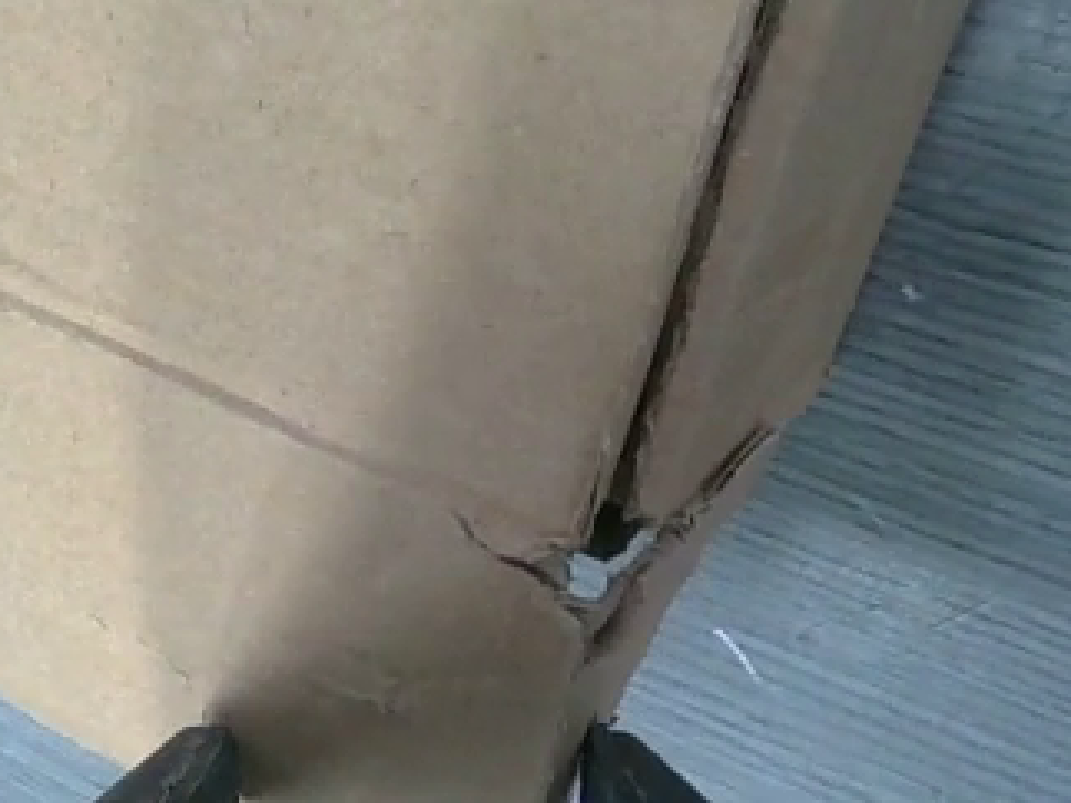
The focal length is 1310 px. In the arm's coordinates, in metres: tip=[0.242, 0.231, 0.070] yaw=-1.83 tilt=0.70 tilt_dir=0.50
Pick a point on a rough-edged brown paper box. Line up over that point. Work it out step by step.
Rough-edged brown paper box: at (150, 230)
Spot straight below the gripper: (397, 748)
Gap right in the picture ≈ -0.018 m
Gap up in the picture ≈ 0.058 m
Picture right, in the arm's axes = (cos(yaw), sin(yaw)) = (cos(-1.83), sin(-1.83)) = (-0.256, -0.967)
Picture up, in the arm's axes = (-sin(yaw), cos(yaw)) = (0.967, -0.256)
Move = gap right * picture right + gap up * picture up = -0.018 * (-0.256, -0.967) + 0.058 * (0.967, -0.256) = (0.061, 0.003) m
New position = tip + move = (0.242, 0.231) + (0.061, 0.003) = (0.303, 0.234) m
Distance to move = sqrt(0.061^2 + 0.003^2) = 0.061 m
Lined up before moving (within 0.02 m)? 0.061 >= 0.02, so no
